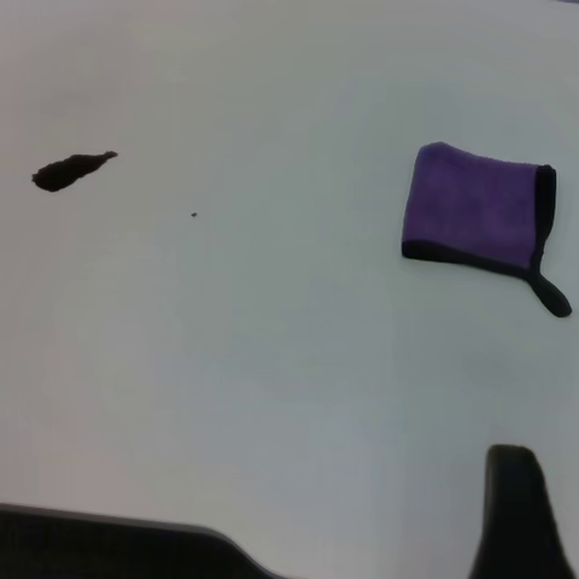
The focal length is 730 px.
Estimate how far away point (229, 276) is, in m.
0.56
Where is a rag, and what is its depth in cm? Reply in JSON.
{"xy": [475, 210], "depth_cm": 58.7}
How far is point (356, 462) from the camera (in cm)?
48.3
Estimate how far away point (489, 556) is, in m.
0.09
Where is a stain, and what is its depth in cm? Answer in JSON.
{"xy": [74, 169], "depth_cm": 61.1}
